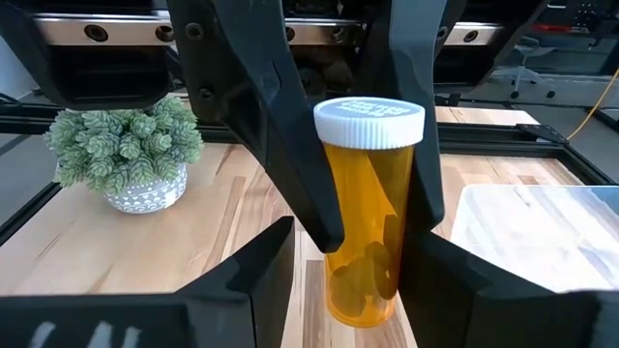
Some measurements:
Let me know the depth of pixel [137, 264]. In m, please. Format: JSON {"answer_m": 0.304}
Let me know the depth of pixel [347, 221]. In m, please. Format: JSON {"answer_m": 0.081}
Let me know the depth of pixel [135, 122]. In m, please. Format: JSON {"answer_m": 0.293}
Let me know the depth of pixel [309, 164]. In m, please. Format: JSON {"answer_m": 0.074}
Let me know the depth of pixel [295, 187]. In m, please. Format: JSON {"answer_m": 0.076}
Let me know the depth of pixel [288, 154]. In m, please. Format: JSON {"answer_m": 0.073}
